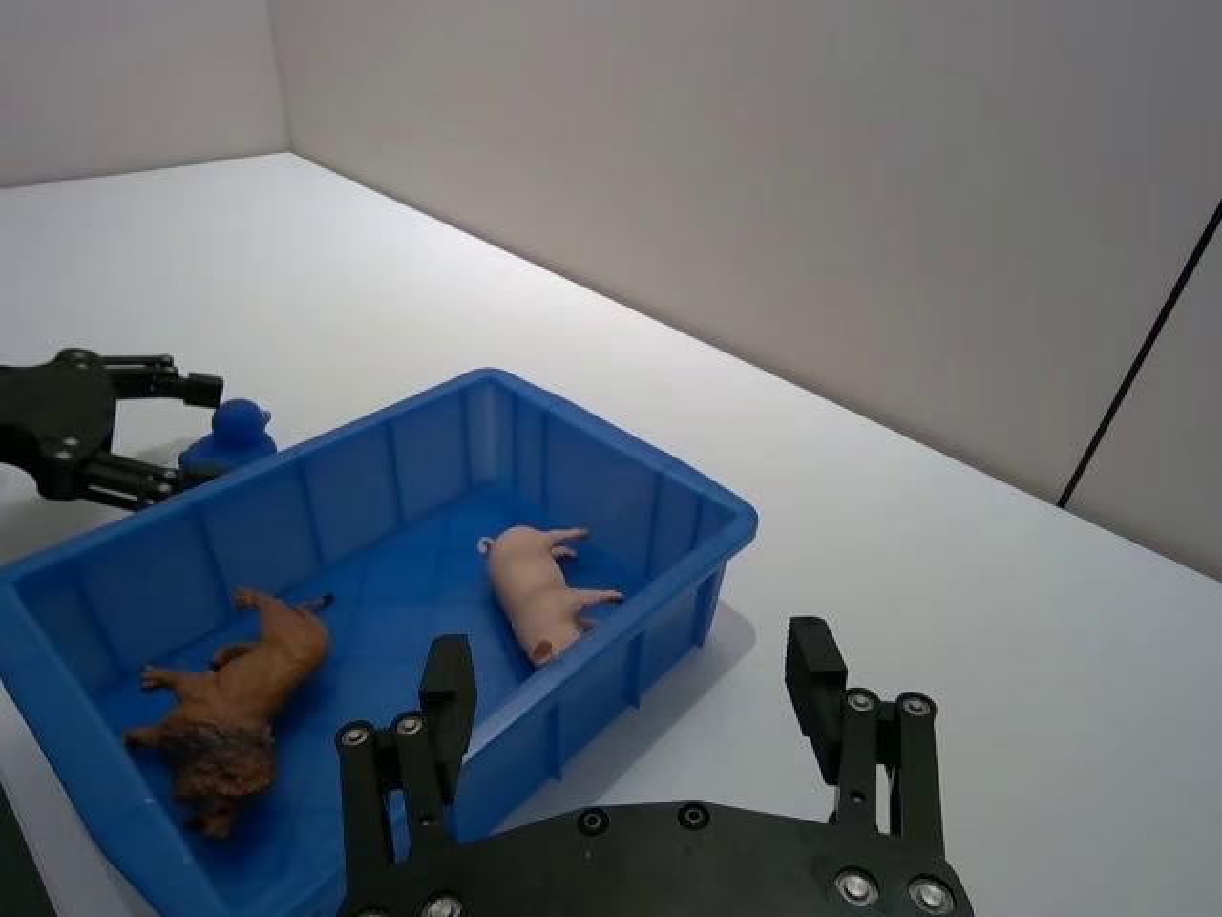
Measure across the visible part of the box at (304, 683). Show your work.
Actual span ≈ 24.9 cm
Edge pixels: (66, 786), (736, 498)
Span in pixels = √((736 - 66)² + (786 - 498)²) = 729 px
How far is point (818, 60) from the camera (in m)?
0.471
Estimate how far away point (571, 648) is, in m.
0.257
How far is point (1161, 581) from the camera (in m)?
0.409
